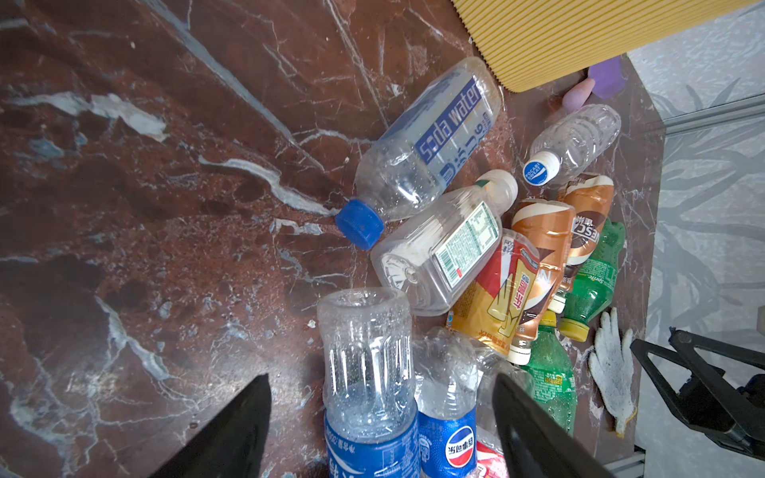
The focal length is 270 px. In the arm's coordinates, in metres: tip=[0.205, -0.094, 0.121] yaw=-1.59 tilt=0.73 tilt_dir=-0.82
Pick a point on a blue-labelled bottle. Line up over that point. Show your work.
Blue-labelled bottle: pixel (365, 317)
Where the gripper would land: (291, 317)
Gap right in the image: about 0.027 m
Gap up in the image: about 0.009 m
Image right, in the arm's axes = (cos(yaw), sin(yaw)) = (cos(-1.59), sin(-1.59)) = (-0.019, -1.000)
Image up, in the arm's axes = (-sin(yaw), cos(yaw)) = (1.000, -0.019)
Move = gap right * image right + gap up * image up = 0.027 * (-0.019, -1.000) + 0.009 * (1.000, -0.019) = (0.008, -0.027) m
Goal = tip + move = (0.205, -0.094) + (0.008, -0.027) = (0.213, -0.121) m
Distance to move = sqrt(0.008^2 + (-0.027)^2) = 0.028 m
Lined up before moving (within 0.02 m)? 0.028 >= 0.02, so no
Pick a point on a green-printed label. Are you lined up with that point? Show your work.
Green-printed label: pixel (601, 273)
Where the gripper would land: (291, 317)
Gap right in the image: about 0.365 m
Gap up in the image: about 0.015 m
Image right, in the arm's axes = (cos(yaw), sin(yaw)) = (cos(-1.59), sin(-1.59)) = (-0.019, -1.000)
Image up, in the arm's axes = (-sin(yaw), cos(yaw)) = (1.000, -0.019)
Move = gap right * image right + gap up * image up = 0.365 * (-0.019, -1.000) + 0.015 * (1.000, -0.019) = (0.008, -0.365) m
Goal = tip + move = (0.205, -0.094) + (0.008, -0.365) = (0.213, -0.459) m
Distance to move = sqrt(0.008^2 + (-0.365)^2) = 0.365 m
Lined up (within 0.02 m)? 0.365 >= 0.02, so no
